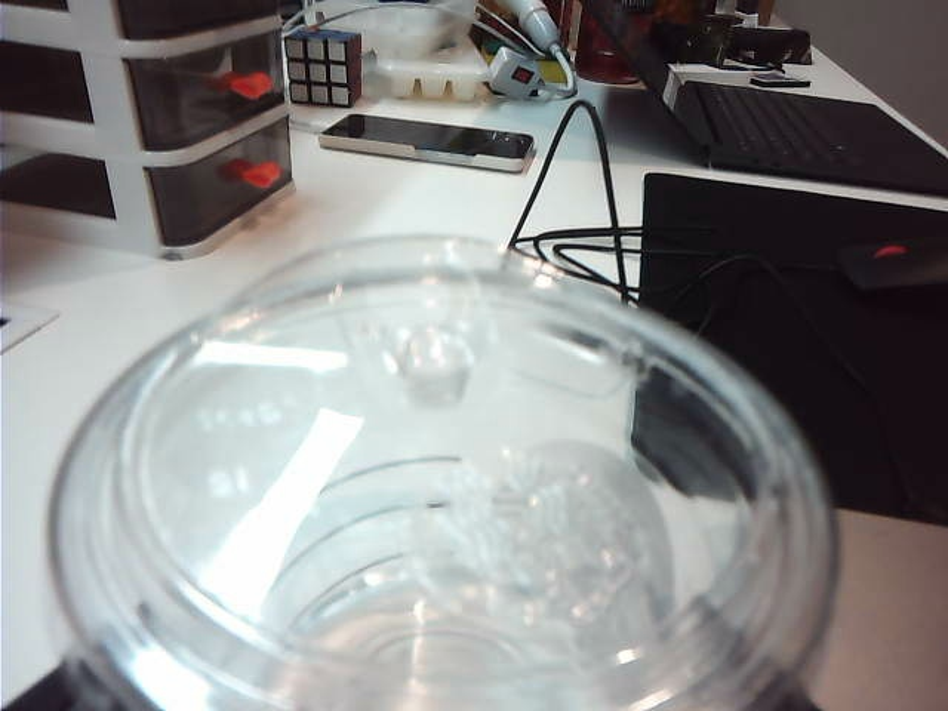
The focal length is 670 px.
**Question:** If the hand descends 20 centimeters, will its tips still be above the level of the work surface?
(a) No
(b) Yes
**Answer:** (a)

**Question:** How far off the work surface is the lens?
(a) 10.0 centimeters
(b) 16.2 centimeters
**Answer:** (b)

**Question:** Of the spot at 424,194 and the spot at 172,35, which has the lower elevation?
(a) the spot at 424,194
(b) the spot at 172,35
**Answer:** (a)

